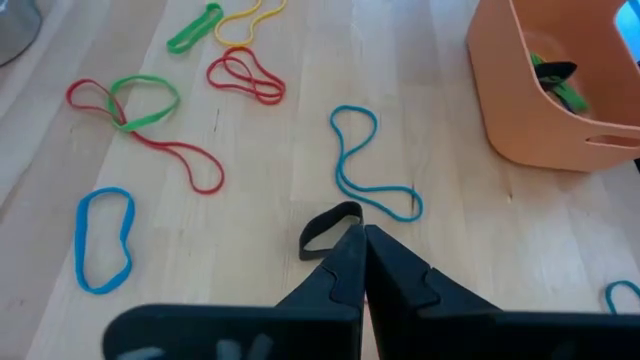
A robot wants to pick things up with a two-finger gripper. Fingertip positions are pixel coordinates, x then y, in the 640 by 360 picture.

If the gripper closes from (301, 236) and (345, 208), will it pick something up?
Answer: No

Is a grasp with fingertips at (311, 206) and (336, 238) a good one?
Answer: Yes

